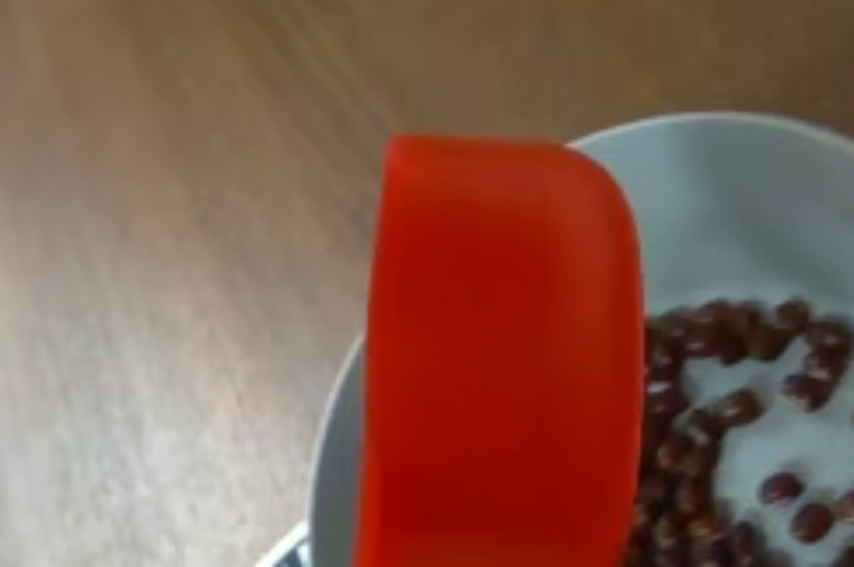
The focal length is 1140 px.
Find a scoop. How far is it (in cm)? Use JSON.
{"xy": [509, 299], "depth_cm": 10.4}
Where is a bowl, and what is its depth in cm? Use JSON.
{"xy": [782, 215], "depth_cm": 19.8}
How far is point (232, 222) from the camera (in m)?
0.414
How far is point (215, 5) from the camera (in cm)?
48.3
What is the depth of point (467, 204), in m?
0.109
